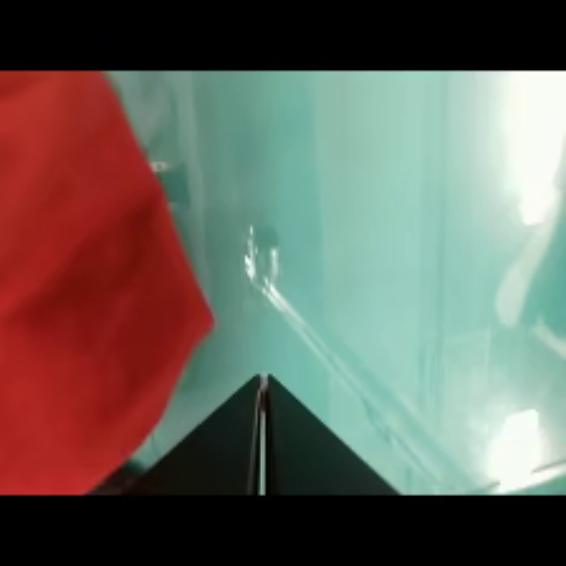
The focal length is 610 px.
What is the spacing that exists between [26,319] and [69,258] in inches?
1.23

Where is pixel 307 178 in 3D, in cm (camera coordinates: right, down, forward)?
(2.0, -5.4, 28.7)

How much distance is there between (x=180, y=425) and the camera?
0.313 m

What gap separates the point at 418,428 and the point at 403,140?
0.169 meters

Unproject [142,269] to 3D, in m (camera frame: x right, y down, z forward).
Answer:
(-0.051, -0.010, 0.257)

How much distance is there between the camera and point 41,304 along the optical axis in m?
0.249

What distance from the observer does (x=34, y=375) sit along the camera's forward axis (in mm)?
257

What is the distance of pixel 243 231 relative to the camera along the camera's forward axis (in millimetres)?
286

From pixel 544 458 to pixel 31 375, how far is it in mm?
324

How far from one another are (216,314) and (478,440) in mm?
194

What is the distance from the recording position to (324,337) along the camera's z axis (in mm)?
318

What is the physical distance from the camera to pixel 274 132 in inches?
10.81

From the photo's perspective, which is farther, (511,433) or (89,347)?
(511,433)

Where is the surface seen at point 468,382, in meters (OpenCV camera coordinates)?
(0.120, 0.053, 0.357)

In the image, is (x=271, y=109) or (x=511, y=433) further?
(x=511, y=433)

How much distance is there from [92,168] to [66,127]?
18mm

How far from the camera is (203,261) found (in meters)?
0.286

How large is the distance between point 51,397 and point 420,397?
0.203 meters

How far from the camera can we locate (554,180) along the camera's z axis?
326 mm

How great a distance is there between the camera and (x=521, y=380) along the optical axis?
36.8cm
